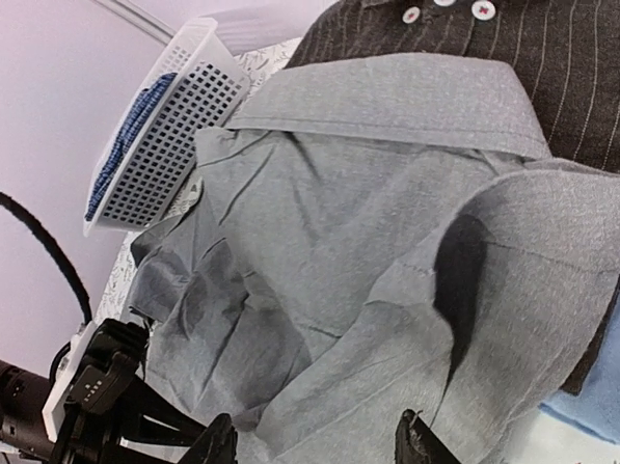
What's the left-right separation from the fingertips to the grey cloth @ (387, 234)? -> right 2.8 cm
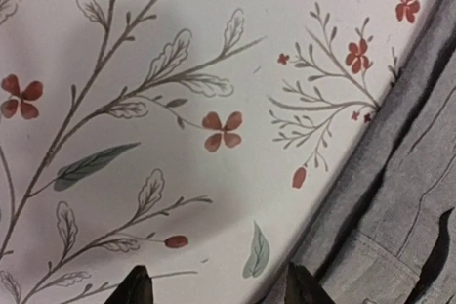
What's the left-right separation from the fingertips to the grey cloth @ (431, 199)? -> right 10.4 cm
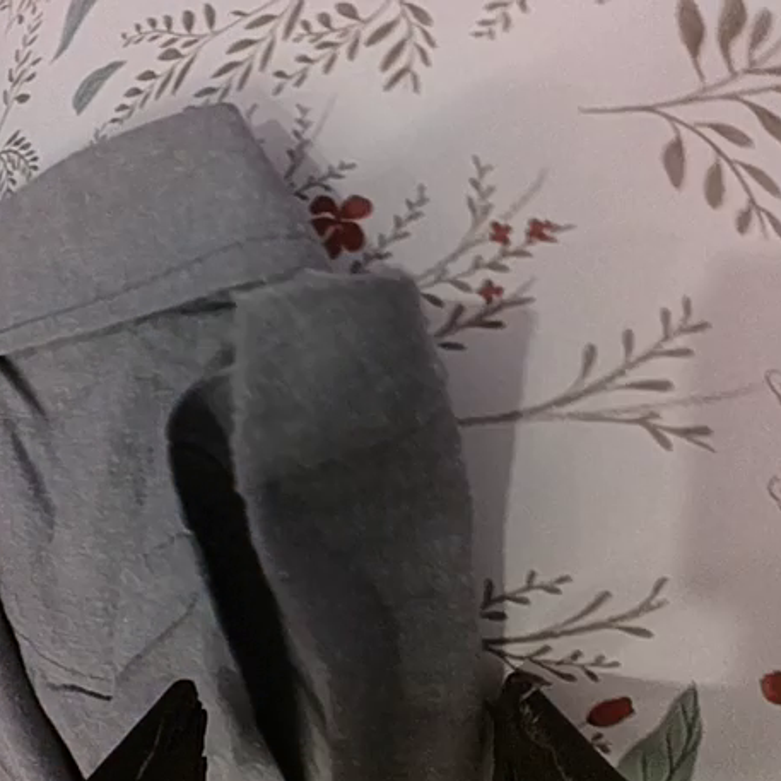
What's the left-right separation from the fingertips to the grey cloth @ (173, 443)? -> left 3.6 cm
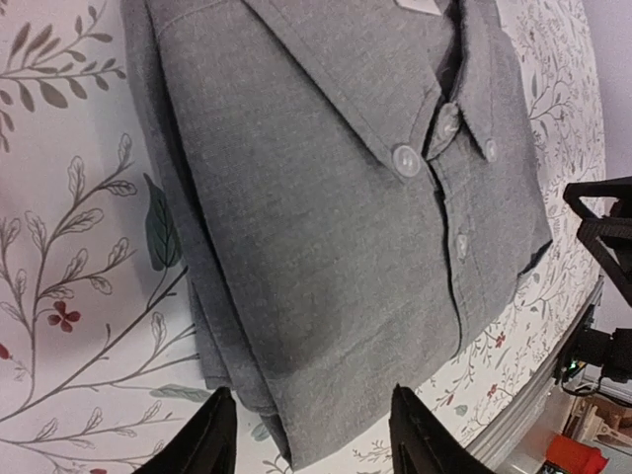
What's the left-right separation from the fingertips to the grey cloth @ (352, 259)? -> right 1.3 cm
